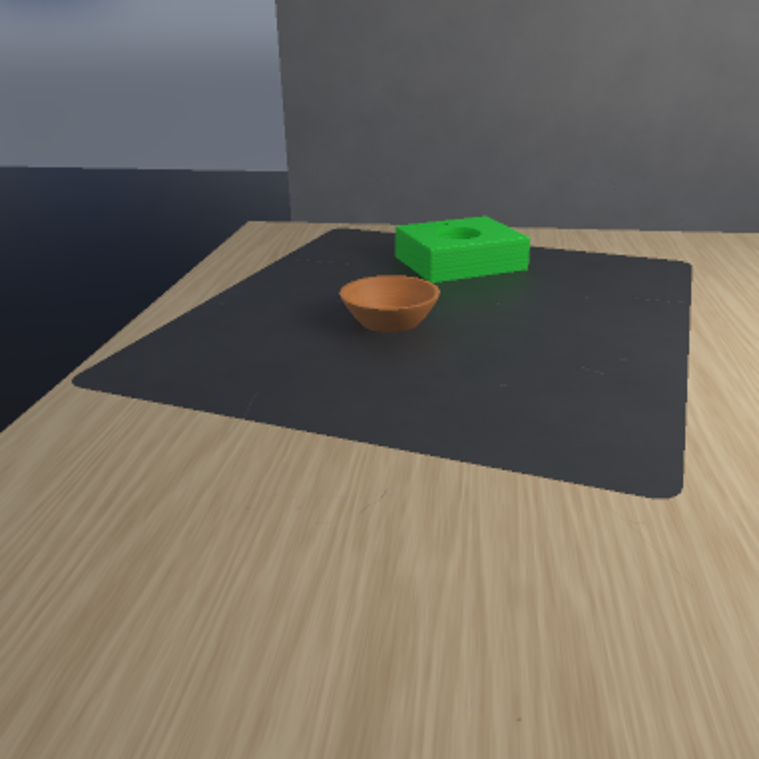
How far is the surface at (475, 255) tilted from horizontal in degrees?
Approximately 89 deg
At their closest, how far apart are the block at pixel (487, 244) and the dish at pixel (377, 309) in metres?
Approximately 0.056 m
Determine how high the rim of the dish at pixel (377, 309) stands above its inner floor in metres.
Approximately 0.021 m
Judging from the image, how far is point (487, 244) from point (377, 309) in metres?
Approximately 0.169 m
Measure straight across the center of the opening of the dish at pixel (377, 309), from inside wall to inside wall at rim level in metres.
Approximately 0.068 m
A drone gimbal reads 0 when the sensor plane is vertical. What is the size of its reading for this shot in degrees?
Approximately 27 deg
